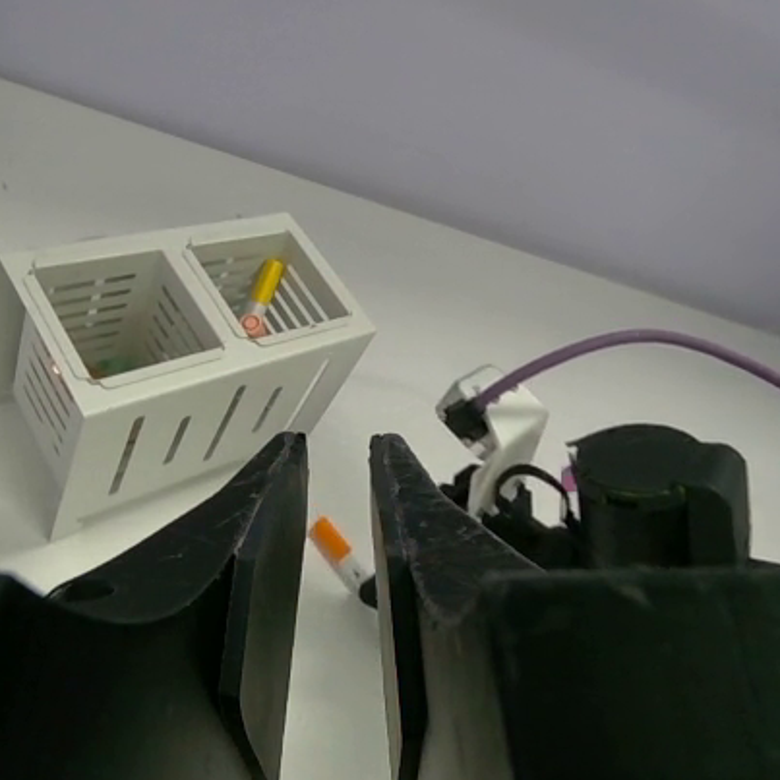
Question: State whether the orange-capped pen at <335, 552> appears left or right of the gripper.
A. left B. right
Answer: A.

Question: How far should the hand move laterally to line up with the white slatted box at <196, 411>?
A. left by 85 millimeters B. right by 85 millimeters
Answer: A.

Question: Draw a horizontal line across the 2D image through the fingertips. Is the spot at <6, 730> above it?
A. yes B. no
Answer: B.

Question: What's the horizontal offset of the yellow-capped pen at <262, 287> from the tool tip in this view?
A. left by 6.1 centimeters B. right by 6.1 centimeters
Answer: A.

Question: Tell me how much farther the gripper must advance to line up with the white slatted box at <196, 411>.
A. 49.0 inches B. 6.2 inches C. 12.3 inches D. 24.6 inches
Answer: B.

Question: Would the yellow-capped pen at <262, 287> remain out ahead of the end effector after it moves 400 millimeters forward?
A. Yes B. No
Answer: B.

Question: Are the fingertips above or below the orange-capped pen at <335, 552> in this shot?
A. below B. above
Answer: B.

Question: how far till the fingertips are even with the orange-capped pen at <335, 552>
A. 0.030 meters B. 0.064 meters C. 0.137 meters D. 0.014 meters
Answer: C.

